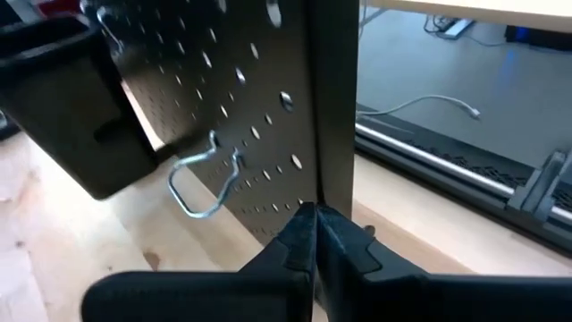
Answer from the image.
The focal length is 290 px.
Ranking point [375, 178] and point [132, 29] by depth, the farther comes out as point [375, 178].
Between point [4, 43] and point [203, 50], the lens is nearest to point [203, 50].
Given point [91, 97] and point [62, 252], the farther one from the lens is point [62, 252].
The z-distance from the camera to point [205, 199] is 31.3 cm.
